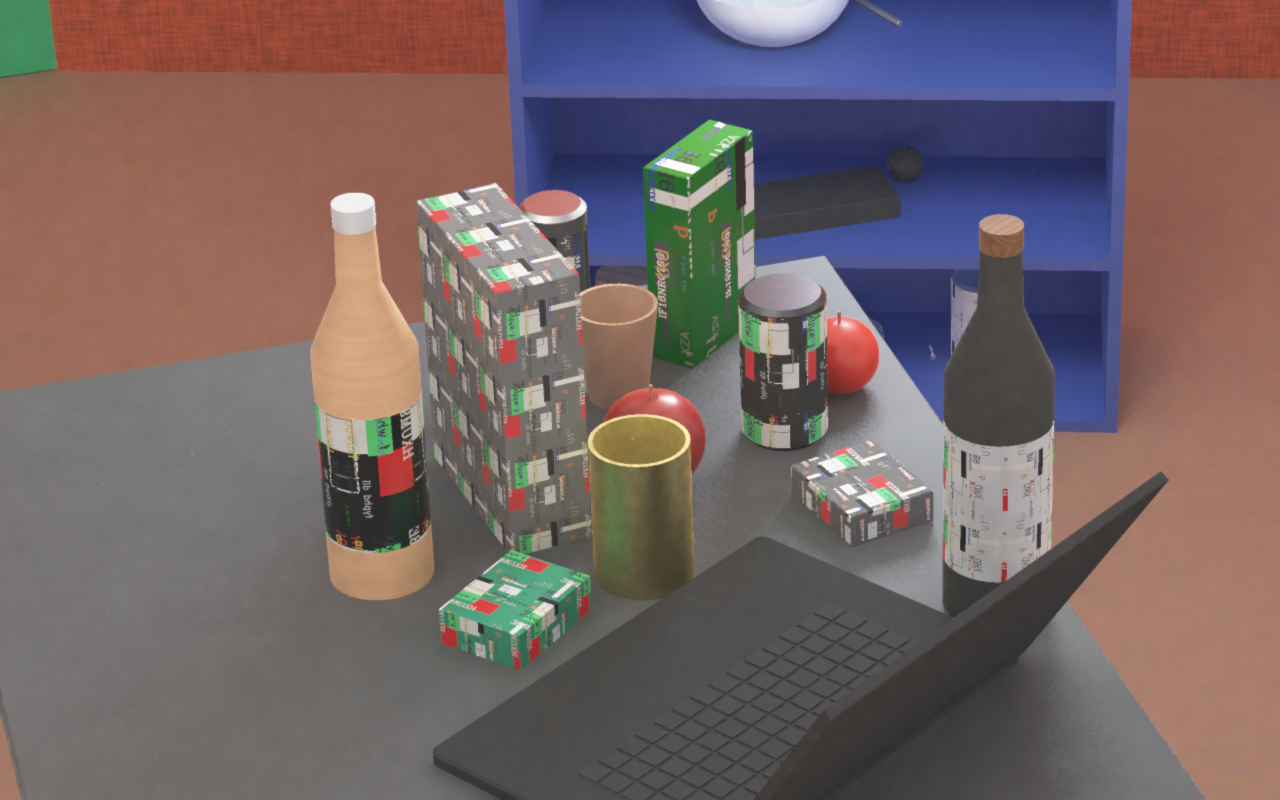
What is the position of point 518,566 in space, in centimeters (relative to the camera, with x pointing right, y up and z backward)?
(-8.6, -11.8, -273.4)

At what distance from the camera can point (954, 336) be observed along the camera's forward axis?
14.798 feet

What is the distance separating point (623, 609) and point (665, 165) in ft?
1.325

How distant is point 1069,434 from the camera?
440.8 cm

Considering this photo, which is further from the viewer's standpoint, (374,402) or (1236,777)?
(1236,777)

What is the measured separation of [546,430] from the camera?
2.761 meters

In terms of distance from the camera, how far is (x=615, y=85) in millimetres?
4240

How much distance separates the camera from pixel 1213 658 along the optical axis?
4.005 metres

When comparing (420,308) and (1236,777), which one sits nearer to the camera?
(1236,777)

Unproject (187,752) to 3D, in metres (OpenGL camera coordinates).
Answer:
(-0.306, -0.239, -2.602)

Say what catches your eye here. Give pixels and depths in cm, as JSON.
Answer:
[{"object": "box", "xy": [515, 610], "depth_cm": 268.5}]

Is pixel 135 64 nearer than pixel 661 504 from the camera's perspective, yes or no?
No

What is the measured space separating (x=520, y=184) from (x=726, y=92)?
26.1cm

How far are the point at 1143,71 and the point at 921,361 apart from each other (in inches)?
33.86

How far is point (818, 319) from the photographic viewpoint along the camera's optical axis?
287.1 cm

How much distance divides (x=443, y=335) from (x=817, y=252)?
5.070ft

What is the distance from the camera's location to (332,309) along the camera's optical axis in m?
2.669

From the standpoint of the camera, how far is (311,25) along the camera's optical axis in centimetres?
528.4
